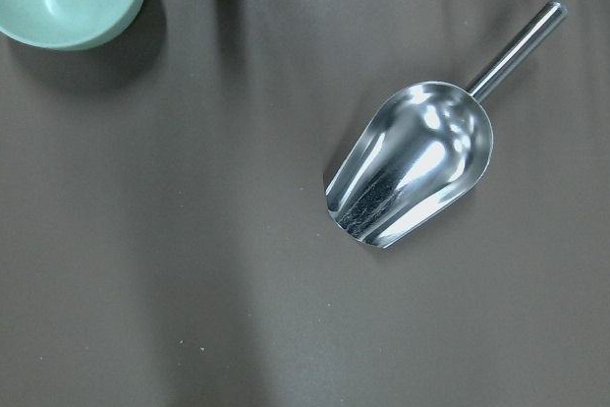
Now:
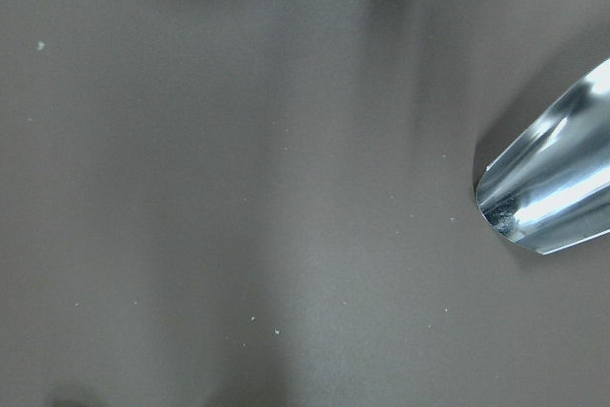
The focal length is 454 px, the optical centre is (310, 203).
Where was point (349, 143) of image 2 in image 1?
[226, 193]
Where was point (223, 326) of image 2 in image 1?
[160, 353]
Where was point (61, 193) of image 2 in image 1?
[15, 275]
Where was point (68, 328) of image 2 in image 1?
[39, 381]
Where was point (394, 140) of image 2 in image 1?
[258, 184]
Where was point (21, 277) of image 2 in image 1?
out of view
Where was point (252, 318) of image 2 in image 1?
[181, 341]
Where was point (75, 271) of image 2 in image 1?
[37, 334]
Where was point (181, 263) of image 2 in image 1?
[117, 311]
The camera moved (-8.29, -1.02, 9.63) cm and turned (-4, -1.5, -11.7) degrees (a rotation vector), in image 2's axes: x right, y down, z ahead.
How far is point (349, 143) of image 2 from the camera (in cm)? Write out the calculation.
In image 1: (226, 193)
Lens distortion: small
Without the rotation = (226, 193) rotated by (4, 1.5, 11.7) degrees = (245, 146)
Parallax in x = 245 - 349 = -104 px
Pixels from centre = 245 - 310 = -65 px
Depth = (focal length * move right - pixels from centre * move ahead) / parallax = (454 * (-8.29) - (-65) * 9.63) / (-104) = (-3763.66 - (-625.95)) / (-104) = -3137.71 / (-104) = 30.2 cm
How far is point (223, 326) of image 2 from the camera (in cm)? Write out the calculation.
In image 1: (160, 353)
Lens distortion: small
Without the rotation = (160, 353) rotated by (4, 1.5, 11.7) degrees = (152, 286)
Parallax in x = 152 - 223 = -71 px
Pixels from centre = 152 - 310 = -158 px
Depth = (focal length * move right - pixels from centre * move ahead) / parallax = (454 * (-8.29) - (-158) * 9.63) / (-71) = (-3763.66 - (-1521.54)) / (-71) = -2242.12 / (-71) = 31.6 cm
